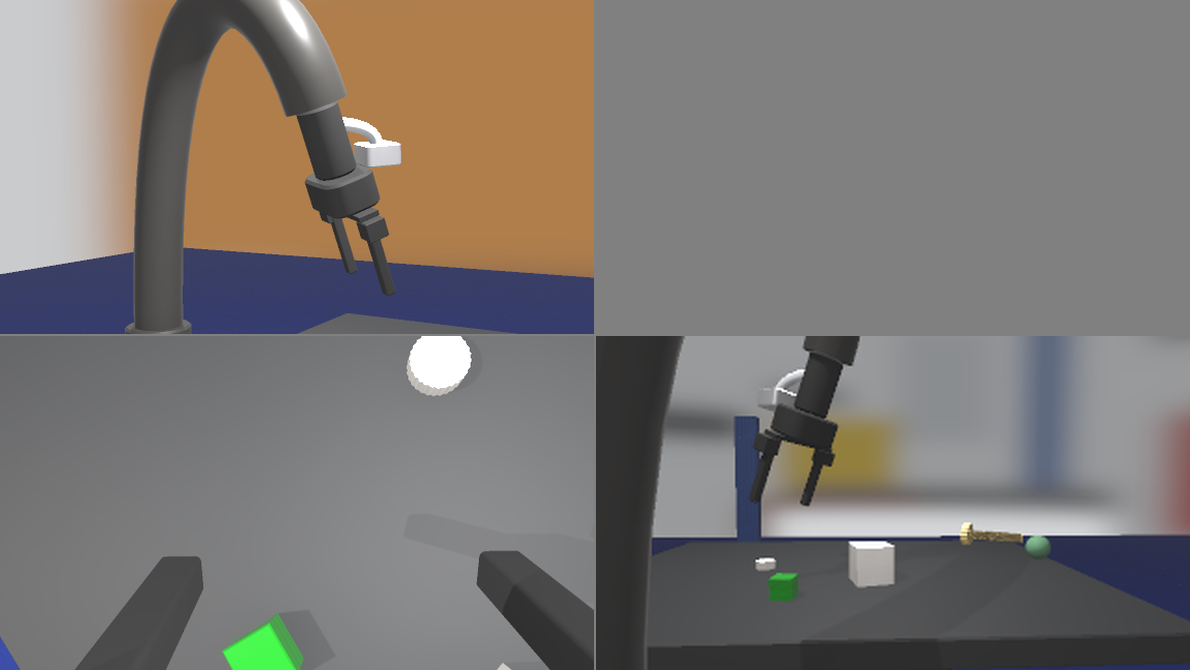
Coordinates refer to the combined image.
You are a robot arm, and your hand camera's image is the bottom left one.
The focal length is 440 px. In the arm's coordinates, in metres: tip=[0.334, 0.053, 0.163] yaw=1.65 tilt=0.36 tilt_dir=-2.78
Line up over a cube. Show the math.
Cube: at (264, 649)
Spot straight below the gripper: (344, 552)
Error right in the picture ≈ -0.039 m
Error up in the picture ≈ -0.043 m
Picture right, in the arm's axes = (cos(yaw), sin(yaw)) = (cos(1.65), sin(1.65)) = (-0.079, 0.997)
Picture up, in the arm's axes = (-sin(yaw), cos(yaw)) = (-0.997, -0.079)
Move = error right × picture right + error up × picture up = -0.039 × (-0.079, 0.997) + (-0.043) × (-0.997, -0.079) = (0.046, -0.035) m
Target = tip + move = (0.334, 0.053) + (0.046, -0.035) = (0.380, 0.018) m
Length of the move = √(0.046² + (-0.035)²) = 0.058 m
Lined up before the move (within 0.02 m)? 0.058 ≥ 0.02, so no
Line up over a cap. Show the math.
Cap: at (438, 364)
Spot straight below the gripper: (344, 552)
Error right in the picture ≈ 0.050 m
Error up in the picture ≈ 0.094 m
Picture right, in the arm's axes = (cos(yaw), sin(yaw)) = (cos(1.65), sin(1.65)) = (-0.079, 0.997)
Picture up, in the arm's axes = (-sin(yaw), cos(yaw)) = (-0.997, -0.079)
Move = error right × picture right + error up × picture up = 0.050 × (-0.079, 0.997) + 0.094 × (-0.997, -0.079) = (-0.098, 0.042) m
Target = tip + move = (0.334, 0.053) + (-0.098, 0.042) = (0.236, 0.095) m
Length of the move = √((-0.098)² + 0.042²) = 0.107 m
Lined up before the move (within 0.02 m)? 0.107 ≥ 0.02, so no
